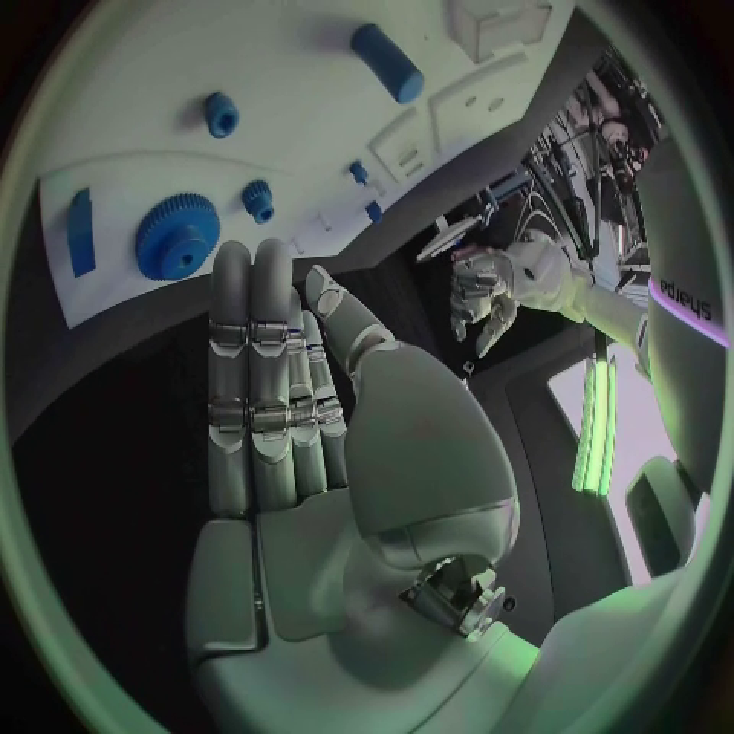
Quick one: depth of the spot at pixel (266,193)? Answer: Its depth is about 11.8 cm.
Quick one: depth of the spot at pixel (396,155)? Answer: Its depth is about 16.6 cm.
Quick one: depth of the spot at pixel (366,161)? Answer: Its depth is about 16.6 cm.
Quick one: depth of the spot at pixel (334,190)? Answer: Its depth is about 18.4 cm.
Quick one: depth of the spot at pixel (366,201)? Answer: Its depth is about 24.6 cm.
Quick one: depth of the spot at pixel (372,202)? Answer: Its depth is about 25.9 cm.
